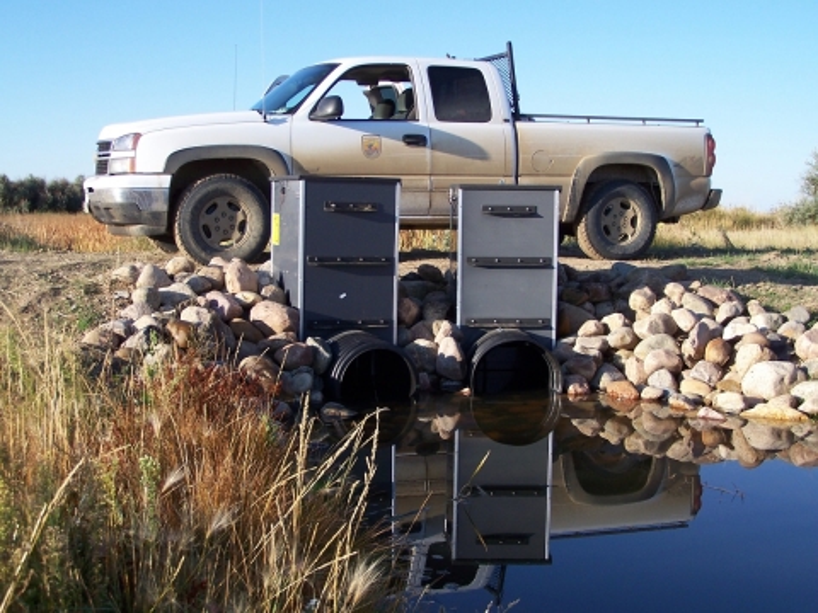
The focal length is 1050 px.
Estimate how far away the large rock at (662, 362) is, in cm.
946.9
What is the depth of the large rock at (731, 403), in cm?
881.6
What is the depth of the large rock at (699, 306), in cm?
1029.7
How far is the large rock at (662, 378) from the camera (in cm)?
935.2
